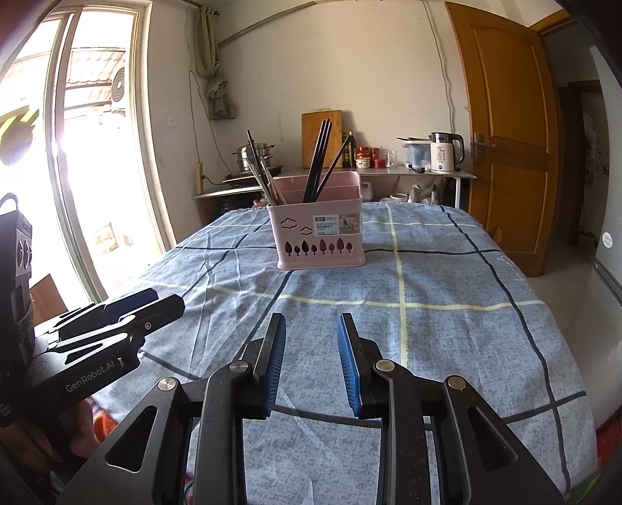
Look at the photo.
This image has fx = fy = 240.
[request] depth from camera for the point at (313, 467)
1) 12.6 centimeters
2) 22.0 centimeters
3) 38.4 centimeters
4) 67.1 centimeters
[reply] 1)
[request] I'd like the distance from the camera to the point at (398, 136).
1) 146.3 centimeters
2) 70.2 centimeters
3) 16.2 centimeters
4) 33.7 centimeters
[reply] 1)
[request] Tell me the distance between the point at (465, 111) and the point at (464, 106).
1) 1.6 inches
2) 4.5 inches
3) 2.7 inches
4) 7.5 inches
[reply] 1)
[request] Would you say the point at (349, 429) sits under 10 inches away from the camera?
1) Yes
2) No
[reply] 1)
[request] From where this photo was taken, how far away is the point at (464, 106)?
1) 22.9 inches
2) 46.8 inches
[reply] 2)
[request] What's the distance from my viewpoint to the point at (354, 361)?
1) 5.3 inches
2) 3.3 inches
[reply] 2)
